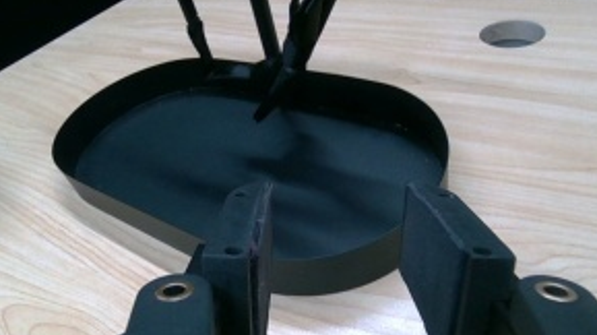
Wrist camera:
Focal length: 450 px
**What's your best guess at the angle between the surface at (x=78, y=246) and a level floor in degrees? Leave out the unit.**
0

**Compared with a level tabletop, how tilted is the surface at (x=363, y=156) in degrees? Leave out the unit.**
0

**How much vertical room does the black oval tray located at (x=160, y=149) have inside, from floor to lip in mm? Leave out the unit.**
27

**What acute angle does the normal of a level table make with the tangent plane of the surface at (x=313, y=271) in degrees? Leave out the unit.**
2

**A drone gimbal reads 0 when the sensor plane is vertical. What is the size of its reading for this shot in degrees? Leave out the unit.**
39

